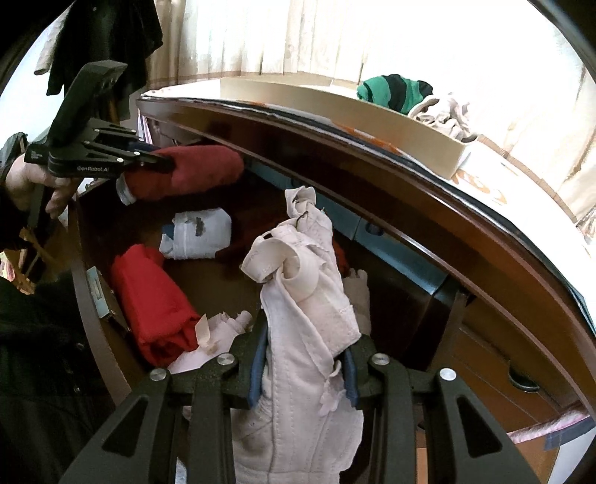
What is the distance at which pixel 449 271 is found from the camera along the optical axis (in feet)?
0.48

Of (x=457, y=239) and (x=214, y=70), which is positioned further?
(x=214, y=70)

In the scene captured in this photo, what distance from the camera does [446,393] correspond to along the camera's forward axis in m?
0.05

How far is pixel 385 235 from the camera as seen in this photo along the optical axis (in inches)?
10.42

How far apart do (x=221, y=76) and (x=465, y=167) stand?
43.63 inches

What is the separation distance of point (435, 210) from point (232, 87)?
0.865 feet

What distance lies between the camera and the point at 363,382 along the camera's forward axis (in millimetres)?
68

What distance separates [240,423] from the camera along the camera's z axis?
0.242ft

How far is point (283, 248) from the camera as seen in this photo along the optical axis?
0.331 feet

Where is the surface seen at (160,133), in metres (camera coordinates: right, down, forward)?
(-0.400, -0.350, 0.492)

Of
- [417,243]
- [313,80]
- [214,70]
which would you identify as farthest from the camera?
[214,70]

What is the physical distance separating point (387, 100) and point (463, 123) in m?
0.11

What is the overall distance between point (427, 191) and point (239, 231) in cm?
23.0

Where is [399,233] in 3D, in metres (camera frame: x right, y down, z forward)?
(0.076, -0.018, 0.164)

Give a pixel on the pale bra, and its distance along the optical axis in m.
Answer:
(309, 335), 0.086 m

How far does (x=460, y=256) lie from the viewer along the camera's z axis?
0.433 ft

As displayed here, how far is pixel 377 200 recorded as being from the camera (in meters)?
0.16

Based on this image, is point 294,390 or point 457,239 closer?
point 294,390
